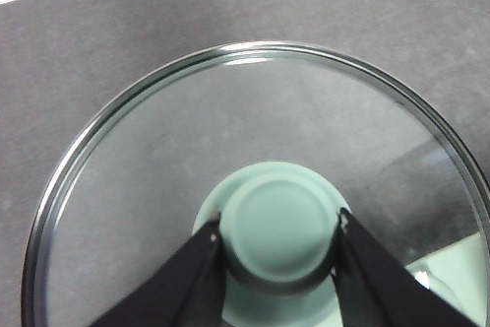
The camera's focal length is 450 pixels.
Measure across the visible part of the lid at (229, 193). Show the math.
Actual size ≈ 15.3 cm
Endpoints: (43, 196), (488, 189)
Size in the image = √((488 − 43)² + (196 − 189)²) = 445 px
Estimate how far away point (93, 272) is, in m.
0.34
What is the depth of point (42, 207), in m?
0.15
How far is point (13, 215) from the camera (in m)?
0.36
